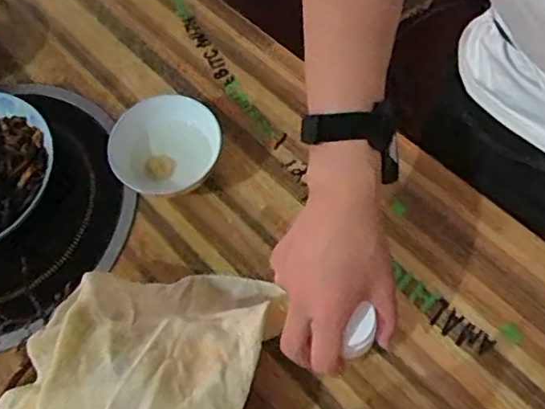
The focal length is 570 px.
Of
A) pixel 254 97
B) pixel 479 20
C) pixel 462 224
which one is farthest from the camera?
pixel 254 97

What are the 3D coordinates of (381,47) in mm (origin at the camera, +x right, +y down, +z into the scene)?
(84, -121, 433)

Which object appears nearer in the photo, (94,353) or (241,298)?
(94,353)

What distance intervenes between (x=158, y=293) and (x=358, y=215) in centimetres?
22.4

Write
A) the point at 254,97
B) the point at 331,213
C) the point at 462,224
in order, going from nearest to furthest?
the point at 331,213, the point at 462,224, the point at 254,97

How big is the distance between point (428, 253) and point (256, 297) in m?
0.173

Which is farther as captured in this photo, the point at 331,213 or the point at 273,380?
the point at 273,380

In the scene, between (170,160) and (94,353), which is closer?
(94,353)

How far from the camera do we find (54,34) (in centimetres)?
70.2

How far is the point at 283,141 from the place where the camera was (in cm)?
62.9

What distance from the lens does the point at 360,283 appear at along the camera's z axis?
43.9 cm

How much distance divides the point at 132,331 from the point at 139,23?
1.366 feet

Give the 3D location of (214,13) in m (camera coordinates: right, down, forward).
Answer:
(-0.074, -0.245, 0.708)

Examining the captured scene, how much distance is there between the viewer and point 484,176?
0.624 meters

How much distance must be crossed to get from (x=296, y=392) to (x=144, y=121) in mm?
301

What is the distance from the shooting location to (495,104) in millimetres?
492

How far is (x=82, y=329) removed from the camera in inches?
17.77

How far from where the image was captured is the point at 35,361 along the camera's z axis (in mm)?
459

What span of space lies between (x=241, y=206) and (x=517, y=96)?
0.281 metres

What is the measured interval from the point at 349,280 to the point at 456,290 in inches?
6.92

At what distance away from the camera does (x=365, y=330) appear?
0.454 meters

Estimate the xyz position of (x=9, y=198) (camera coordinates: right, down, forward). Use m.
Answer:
(-0.281, -0.006, 0.596)

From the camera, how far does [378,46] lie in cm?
43.1
